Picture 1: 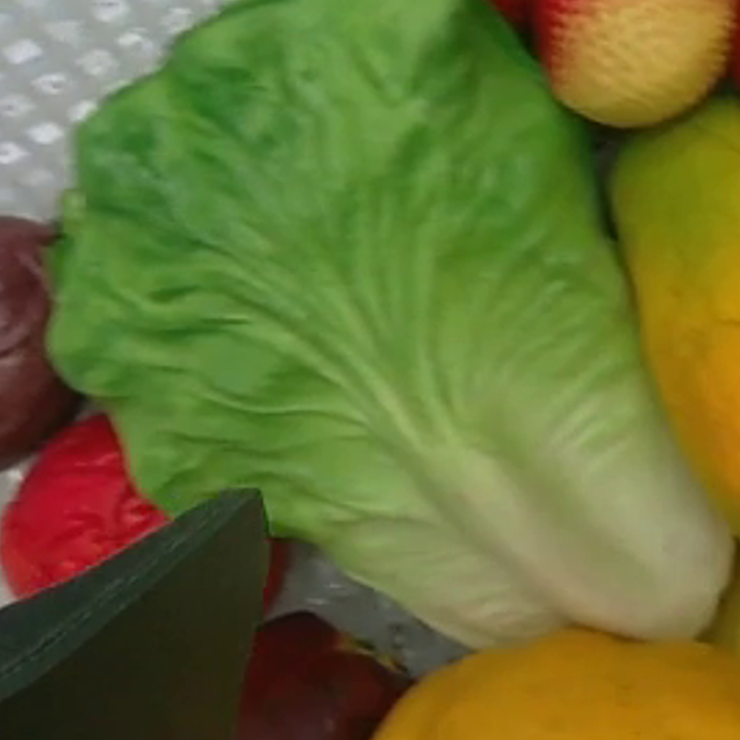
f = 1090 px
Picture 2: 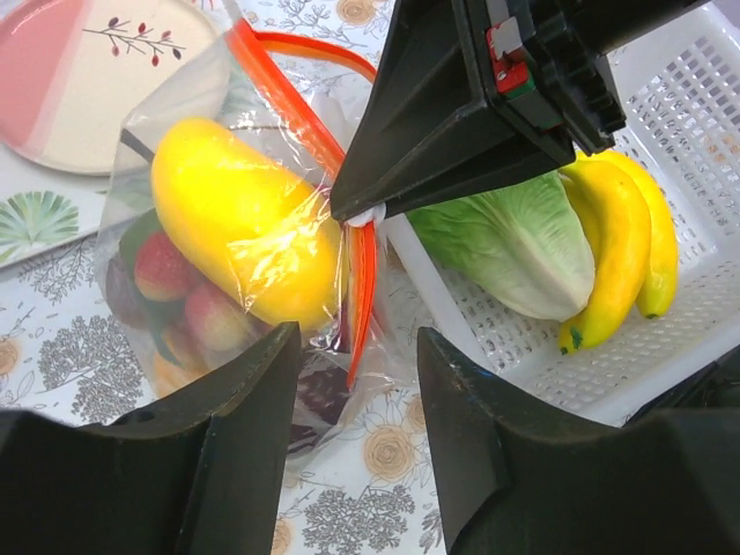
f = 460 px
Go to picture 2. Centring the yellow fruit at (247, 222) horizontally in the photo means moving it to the right.
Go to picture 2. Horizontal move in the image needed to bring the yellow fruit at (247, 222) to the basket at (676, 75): right.
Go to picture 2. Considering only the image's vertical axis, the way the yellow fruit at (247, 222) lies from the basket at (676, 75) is down.
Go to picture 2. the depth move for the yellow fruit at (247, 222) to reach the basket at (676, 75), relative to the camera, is farther
